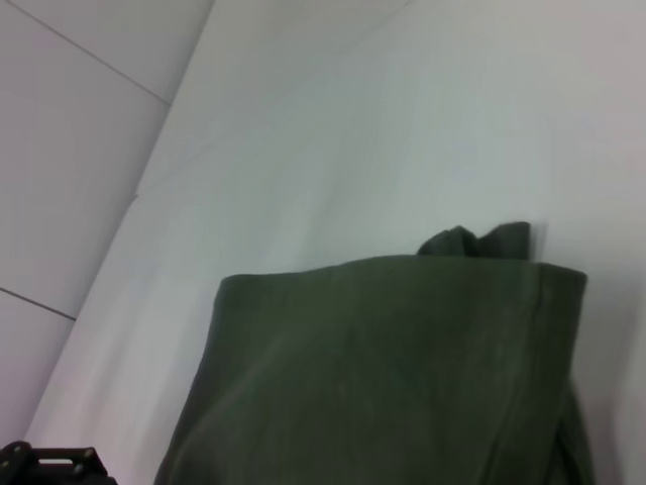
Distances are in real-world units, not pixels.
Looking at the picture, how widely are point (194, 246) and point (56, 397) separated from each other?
0.312m

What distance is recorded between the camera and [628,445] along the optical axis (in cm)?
20.4

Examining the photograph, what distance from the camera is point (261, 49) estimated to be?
2.530 feet

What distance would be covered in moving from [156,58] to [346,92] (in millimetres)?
640

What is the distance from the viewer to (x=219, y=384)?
338 mm

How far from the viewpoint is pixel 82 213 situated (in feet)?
3.050

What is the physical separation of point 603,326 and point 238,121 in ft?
1.812

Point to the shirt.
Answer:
(383, 374)

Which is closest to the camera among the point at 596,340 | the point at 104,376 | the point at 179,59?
the point at 596,340

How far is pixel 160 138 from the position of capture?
100.2 centimetres

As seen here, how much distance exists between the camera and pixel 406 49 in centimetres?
46.7

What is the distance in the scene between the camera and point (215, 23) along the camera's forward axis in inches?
41.50

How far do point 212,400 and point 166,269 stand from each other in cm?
36.0

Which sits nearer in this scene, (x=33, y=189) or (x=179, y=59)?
(x=33, y=189)

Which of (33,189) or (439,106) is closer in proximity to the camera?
(439,106)

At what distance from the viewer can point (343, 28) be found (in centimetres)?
58.9

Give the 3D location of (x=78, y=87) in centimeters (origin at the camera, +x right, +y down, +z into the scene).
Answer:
(-38.5, -24.4, 95.1)

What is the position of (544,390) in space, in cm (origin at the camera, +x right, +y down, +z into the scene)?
(6.9, 4.7, 19.9)
